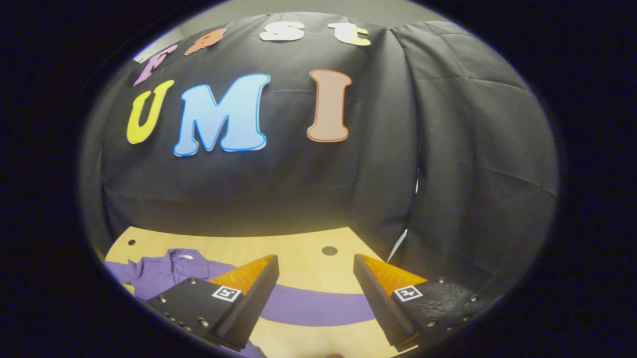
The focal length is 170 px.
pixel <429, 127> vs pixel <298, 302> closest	pixel <298, 302>
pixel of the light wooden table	<298, 254>
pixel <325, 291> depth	31 cm
